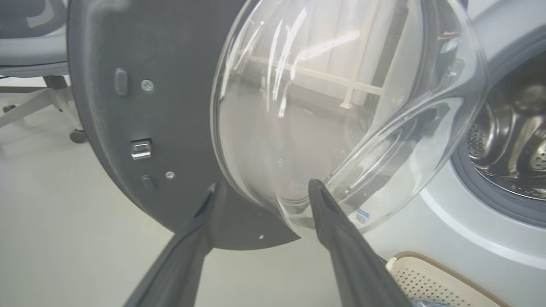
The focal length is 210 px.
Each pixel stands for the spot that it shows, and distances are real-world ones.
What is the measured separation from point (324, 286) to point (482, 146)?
16.90 inches

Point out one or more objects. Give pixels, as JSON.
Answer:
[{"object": "office chair", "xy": [25, 51]}]

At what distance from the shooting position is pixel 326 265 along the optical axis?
531 mm

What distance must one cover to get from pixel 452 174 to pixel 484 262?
0.648ft

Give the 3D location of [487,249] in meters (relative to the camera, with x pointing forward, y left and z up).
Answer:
(0.392, -0.418, -0.197)

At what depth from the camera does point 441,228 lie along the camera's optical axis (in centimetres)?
43.8

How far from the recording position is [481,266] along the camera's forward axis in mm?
408

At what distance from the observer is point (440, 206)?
424 mm

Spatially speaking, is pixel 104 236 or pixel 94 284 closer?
pixel 94 284

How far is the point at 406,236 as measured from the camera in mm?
503

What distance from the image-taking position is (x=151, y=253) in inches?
19.99

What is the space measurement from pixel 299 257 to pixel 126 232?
1.493 feet

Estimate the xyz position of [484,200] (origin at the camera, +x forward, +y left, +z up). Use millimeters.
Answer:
(377, -393, -97)

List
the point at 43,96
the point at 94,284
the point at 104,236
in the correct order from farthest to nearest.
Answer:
the point at 43,96
the point at 104,236
the point at 94,284

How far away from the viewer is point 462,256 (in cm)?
42.7

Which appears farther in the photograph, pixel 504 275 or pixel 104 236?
pixel 104 236

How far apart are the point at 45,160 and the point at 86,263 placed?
0.522m

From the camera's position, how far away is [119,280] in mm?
451
